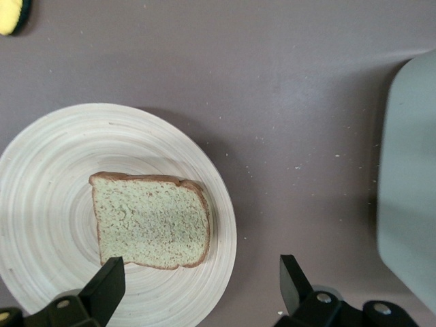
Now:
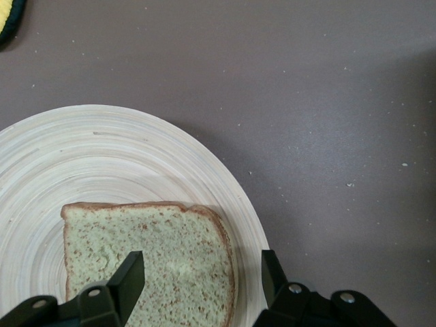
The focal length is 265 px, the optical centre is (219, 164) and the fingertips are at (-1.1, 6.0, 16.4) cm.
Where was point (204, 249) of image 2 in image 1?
[191, 211]
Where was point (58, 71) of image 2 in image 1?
[70, 60]
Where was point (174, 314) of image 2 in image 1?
[171, 248]
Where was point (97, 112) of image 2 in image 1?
[111, 109]
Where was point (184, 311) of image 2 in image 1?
[178, 247]
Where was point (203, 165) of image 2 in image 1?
[191, 154]
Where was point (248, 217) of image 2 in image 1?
[221, 192]
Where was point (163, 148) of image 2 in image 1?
[163, 138]
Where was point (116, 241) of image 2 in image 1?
[130, 202]
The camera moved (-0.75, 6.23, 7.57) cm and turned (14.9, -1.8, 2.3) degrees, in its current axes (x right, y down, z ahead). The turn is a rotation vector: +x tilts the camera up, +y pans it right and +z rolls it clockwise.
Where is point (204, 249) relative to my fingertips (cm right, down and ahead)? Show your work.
Match in image 1: (191, 211)
Lens distortion: small
With the camera's turn undone = (191, 211) rotated by (-14.9, 1.8, -2.3) degrees = (201, 288)
Parallax in y = 288 - 249 = 39 px
Pixels from centre = 288 - 164 = 124 px
Depth = (focal length × move down - pixels from centre × move ahead) / parallax = (265 × 6.23 - 124 × 7.57) / 39 = (1650.95 - 938.68) / 39 = 712.27 / 39 = 18.3 cm
Right of the camera = (x - centre x) × depth / focal length = (204 - 219) × 18.3 / 265 = -1.0 cm
Down from the camera = (y - centre y) × depth / focal length = (249 - 164) × 18.3 / 265 = 5.9 cm
From the fingertips = (right, down, depth) - fingertips = (-1.0, 5.9, 18.3) - (-1.1, 6.0, 16.4) = (0.1, -0.1, 1.9) cm
Between the fingers? no
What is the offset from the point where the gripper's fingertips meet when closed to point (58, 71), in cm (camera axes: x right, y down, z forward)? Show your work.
Match in image 1: (70, 60)
Lens distortion: small
With the camera's turn undone = (70, 60) rotated by (-14.9, 1.8, -2.3) degrees = (87, 140)
Parallax in y = 140 - 71 = 69 px
Pixels from centre = 140 - 164 = -24 px
Depth = (focal length × move down - pixels from centre × move ahead) / parallax = (265 × 6.23 - (-24) × 7.57) / 69 = (1650.95 - (-181.68)) / 69 = 1832.63 / 69 = 26.6 cm
Right of the camera ≈ -16.5 cm
Down from the camera ≈ -9.4 cm
From the fingertips = (right, down, depth) - fingertips = (-16.5, -9.4, 26.6) - (-1.1, 6.0, 16.4) = (-15.4, -15.4, 10.2) cm
Between the fingers? no
